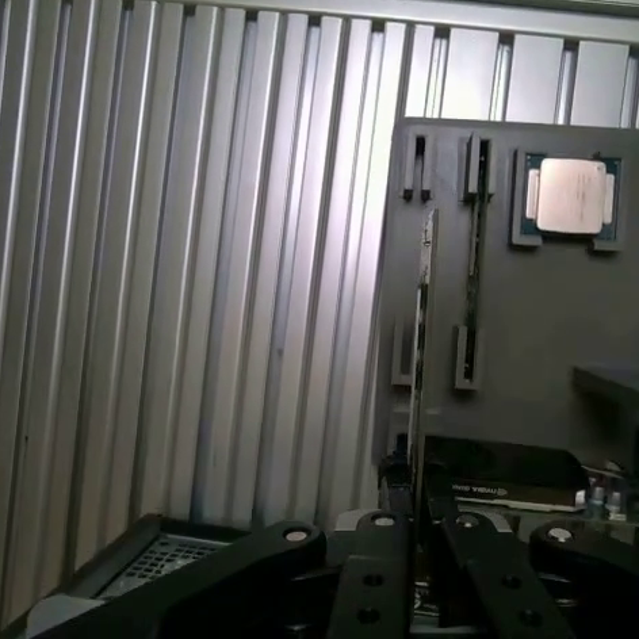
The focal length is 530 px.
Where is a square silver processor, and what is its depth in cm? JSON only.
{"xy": [570, 191], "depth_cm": 29.9}
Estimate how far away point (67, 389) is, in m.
0.34
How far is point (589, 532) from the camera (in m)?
0.10
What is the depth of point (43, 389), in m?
0.34
